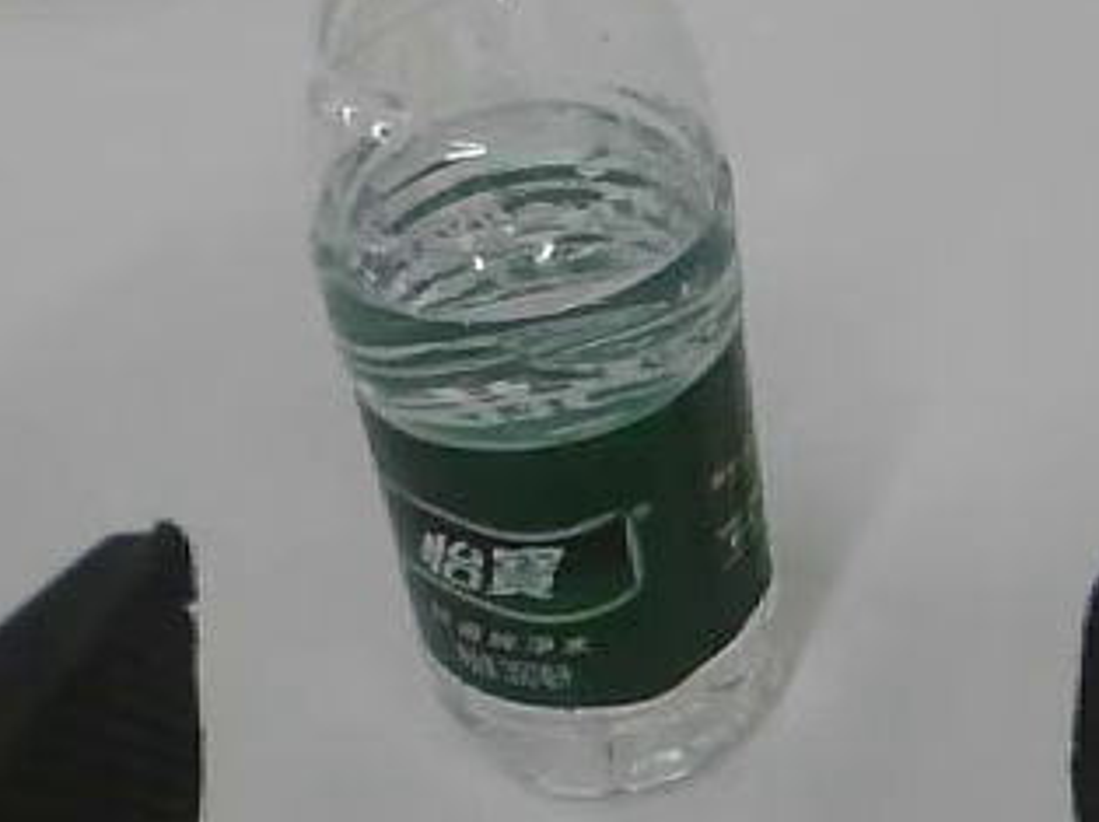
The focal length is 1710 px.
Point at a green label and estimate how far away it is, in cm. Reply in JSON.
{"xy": [586, 571], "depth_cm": 24.2}
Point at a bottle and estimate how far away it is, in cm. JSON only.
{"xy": [523, 243], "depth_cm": 21.8}
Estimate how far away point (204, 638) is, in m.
0.316
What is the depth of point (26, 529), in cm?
34.7
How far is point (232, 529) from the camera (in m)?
0.339
